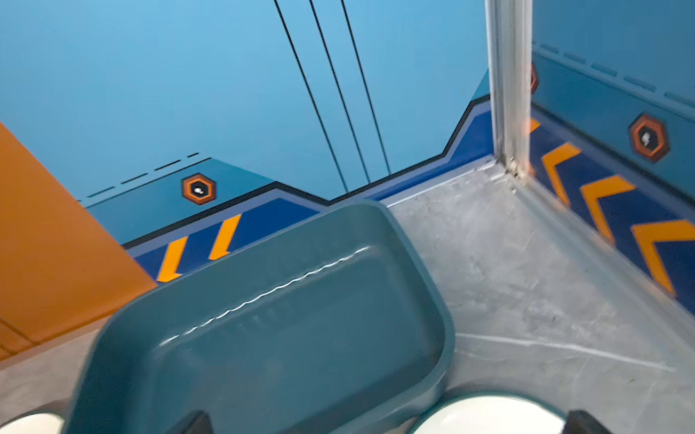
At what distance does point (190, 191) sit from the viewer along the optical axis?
0.521 metres

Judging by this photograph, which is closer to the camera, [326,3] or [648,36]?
[648,36]

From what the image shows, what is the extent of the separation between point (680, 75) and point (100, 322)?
2.480 feet

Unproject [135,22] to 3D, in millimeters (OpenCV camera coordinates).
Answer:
(-219, -191, 409)

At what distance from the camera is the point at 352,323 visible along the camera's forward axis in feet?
1.317

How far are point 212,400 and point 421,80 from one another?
446mm

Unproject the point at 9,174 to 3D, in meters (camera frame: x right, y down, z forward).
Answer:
(-0.390, -0.046, 0.468)

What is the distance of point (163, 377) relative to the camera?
0.438 m

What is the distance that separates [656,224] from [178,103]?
1.800 feet

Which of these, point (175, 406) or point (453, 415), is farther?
point (175, 406)

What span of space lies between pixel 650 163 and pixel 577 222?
14.8 cm

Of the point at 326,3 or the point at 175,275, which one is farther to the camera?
the point at 175,275

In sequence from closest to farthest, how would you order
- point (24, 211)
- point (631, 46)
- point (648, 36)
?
1. point (648, 36)
2. point (631, 46)
3. point (24, 211)

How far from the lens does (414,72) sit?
1.603 feet

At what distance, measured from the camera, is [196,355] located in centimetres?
44.4

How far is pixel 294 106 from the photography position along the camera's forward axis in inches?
19.10

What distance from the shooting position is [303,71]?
463 mm

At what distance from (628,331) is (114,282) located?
0.658m

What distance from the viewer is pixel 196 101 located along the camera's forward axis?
18.17 inches

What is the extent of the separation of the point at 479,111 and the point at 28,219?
62.4cm

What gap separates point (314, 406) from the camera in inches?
13.73

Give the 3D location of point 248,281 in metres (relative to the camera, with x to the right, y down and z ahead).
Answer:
(-0.120, 0.075, 0.463)

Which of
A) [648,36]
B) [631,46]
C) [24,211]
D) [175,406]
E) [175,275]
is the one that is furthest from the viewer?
[175,275]
